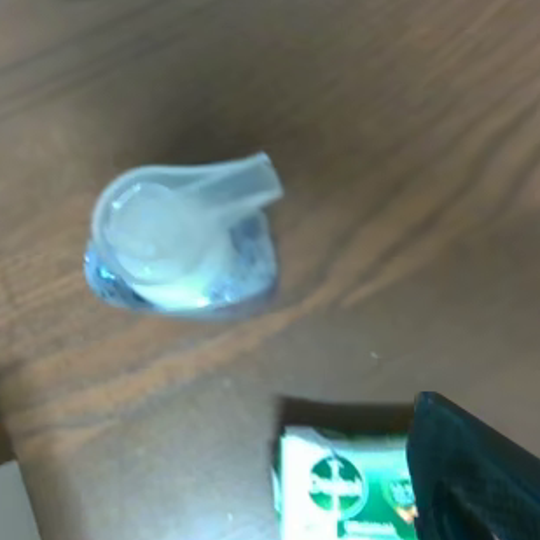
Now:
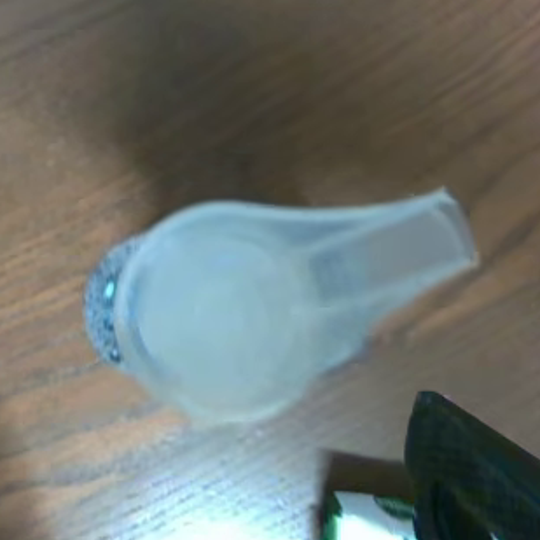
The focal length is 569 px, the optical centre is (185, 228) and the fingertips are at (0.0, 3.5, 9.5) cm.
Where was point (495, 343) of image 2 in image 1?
[409, 308]
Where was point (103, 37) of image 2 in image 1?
[105, 86]
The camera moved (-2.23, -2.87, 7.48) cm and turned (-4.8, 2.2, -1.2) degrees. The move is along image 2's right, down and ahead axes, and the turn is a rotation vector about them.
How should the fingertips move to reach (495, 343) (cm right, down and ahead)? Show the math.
In image 1: (409, 308)
Lens distortion: small
Without the rotation = (409, 308) rotated by (4.8, -2.2, 1.2) degrees = (381, 263)
Parallax in x = 381 − 495 = -114 px
Pixels from centre = 381 − 185 = 196 px
Depth = (focal length × move right − pixels from centre × move ahead) / parallax = (569 × (-2.23) − 196 × 7.48) / (-114) = (-1268.87 − 1466.08) / (-114) = -2734.95 / (-114) = 24.0 cm
Right of the camera = (x − centre x) × depth / focal length = (495 − 185) × 24.0 / 569 = 13.1 cm
Down from the camera = (y − centre y) × depth / focal length = (343 − 228) × 24.0 / 569 = 4.9 cm
From the fingertips = (right, down, depth) − fingertips = (13.1, 4.9, 24.0) − (0.0, 3.5, 9.5) = (13.1, 1.4, 14.5) cm
Is that point where the fingertips would close? no
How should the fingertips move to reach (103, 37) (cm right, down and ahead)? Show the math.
In image 1: (105, 86)
Lens distortion: small
Without the rotation = (105, 86) rotated by (4.8, -2.2, 1.2) degrees = (84, 31)
Parallax in x = 84 − 103 = -19 px
Pixels from centre = 84 − 185 = -101 px
Depth = (focal length × move right − pixels from centre × move ahead) / parallax = (569 × (-2.23) − (-101) × 7.48) / (-19) = (-1268.87 − (-755.48)) / (-19) = -513.39 / (-19) = 27.0 cm
Right of the camera = (x − centre x) × depth / focal length = (103 − 185) × 27.0 / 569 = -3.9 cm
Down from the camera = (y − centre y) × depth / focal length = (37 − 228) × 27.0 / 569 = -9.1 cm
From the fingertips = (right, down, depth) − fingertips = (-3.9, -9.1, 27.0) − (0.0, 3.5, 9.5) = (-3.9, -12.6, 17.5) cm
Is that point where the fingertips would close? no
